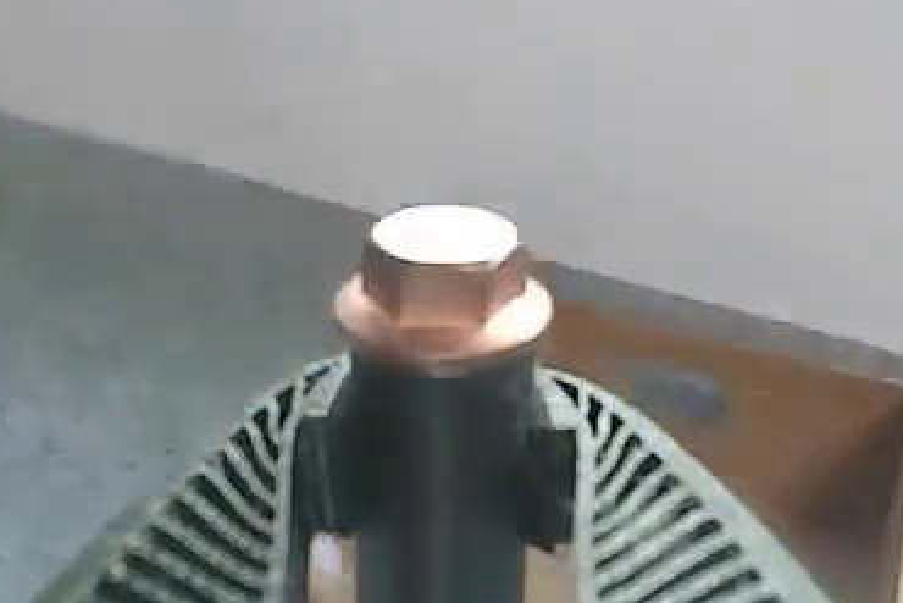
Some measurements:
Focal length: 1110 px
1. In the actual world, the box seen at (826,450) is how far from the copper bolt seen at (445,294)?
Straight-line distance, the box seen at (826,450) to the copper bolt seen at (445,294): 326 millimeters.
2. In this image, is the copper bolt seen at (445,294) narrower than 40 millimeters? (Y/N)
Y
3. Compare the depth of the copper bolt seen at (445,294) and the box seen at (826,450). Which is farther?
Comparing the box seen at (826,450) and the copper bolt seen at (445,294), the more distant object is the box.
